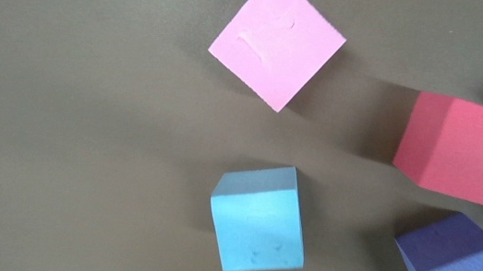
> With the origin at the pink block at <278, 41> and x increasing to the left in the image, is the purple block at <459, 267>'s x coordinate positive or negative?
A. positive
B. negative
B
> From the camera's view, is it untrue that the pink block at <278, 41> is not to the right of the purple block at <459, 267>?
A. no
B. yes
A
